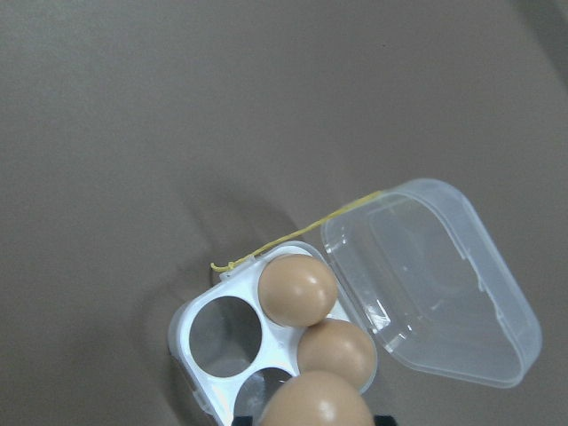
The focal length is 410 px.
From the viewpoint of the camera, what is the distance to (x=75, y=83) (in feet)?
0.815

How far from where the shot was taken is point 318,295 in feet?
0.724

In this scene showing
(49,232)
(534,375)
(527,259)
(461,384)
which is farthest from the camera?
(527,259)

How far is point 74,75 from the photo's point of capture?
9.81 inches

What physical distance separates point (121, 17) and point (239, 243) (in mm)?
169

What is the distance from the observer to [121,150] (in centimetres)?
25.1

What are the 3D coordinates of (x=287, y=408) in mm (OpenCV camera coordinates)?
(1, 64, 137)

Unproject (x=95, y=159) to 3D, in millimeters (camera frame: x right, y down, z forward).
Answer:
(-111, -33, 243)

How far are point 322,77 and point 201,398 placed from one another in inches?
9.95

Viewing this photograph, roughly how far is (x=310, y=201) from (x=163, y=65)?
0.450 feet

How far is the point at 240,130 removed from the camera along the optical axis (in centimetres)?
29.2

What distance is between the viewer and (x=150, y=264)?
0.242 m

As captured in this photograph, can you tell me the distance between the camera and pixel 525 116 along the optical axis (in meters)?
0.458

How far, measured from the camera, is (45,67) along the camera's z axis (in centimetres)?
24.3

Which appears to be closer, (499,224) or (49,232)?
(49,232)

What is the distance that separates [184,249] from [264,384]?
0.092 metres

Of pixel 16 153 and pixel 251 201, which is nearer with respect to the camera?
pixel 16 153

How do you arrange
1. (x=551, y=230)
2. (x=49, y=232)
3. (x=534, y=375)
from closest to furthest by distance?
(x=49, y=232), (x=534, y=375), (x=551, y=230)

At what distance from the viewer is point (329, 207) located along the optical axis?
1.016 ft

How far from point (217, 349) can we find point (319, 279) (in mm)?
77

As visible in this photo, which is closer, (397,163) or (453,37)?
(397,163)

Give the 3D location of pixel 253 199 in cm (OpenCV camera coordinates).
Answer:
(-2.1, -1.1, 28.3)

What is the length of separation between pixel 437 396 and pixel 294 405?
0.221 m
